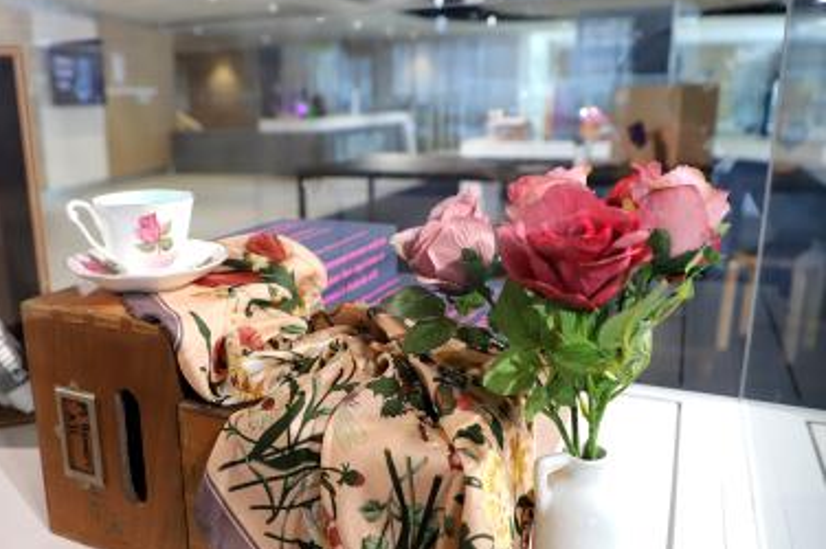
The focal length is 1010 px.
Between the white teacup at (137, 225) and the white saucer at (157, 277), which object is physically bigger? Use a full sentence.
Setting the white saucer at (157, 277) against the white teacup at (137, 225), the bigger one is the white saucer.
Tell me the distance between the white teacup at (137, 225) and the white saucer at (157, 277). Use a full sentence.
The estimated distance from the white saucer at (157, 277) to the white teacup at (137, 225) is 6.0 cm.
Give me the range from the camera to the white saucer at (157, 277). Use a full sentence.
The white saucer at (157, 277) sits 88.6 cm from the camera.
